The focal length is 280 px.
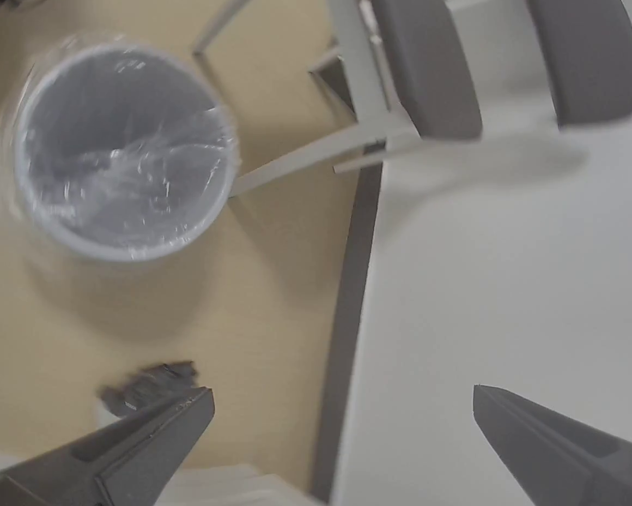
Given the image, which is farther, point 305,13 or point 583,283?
point 305,13

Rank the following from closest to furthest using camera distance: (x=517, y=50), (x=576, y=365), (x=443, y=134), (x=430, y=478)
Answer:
(x=443, y=134) < (x=576, y=365) < (x=430, y=478) < (x=517, y=50)

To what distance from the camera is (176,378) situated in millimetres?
432

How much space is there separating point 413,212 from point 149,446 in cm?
74.5

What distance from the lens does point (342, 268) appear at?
81.4cm

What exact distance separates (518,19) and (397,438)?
99.2cm

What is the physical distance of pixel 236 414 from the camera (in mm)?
541

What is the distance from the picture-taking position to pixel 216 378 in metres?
0.521

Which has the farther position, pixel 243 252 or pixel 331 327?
pixel 331 327

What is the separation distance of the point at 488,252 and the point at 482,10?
0.563 meters

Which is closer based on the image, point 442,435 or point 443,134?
point 443,134

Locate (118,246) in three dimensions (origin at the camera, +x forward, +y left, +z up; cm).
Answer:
(23.0, 18.2, 0.6)

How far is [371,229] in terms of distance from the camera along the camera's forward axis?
2.601 ft

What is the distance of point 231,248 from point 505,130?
24.60 inches

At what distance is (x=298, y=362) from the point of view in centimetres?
67.4

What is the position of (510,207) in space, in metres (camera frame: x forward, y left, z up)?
(0.535, -0.432, 0.103)

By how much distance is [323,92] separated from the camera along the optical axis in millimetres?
806

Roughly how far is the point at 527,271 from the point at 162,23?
0.918 metres

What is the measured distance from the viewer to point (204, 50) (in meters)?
0.522

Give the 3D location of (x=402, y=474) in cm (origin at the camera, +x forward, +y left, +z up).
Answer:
(47.7, -17.3, -46.6)

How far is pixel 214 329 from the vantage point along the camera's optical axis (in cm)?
53.2

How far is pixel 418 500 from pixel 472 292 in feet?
1.480

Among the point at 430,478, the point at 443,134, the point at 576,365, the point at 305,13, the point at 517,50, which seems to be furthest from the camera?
the point at 305,13
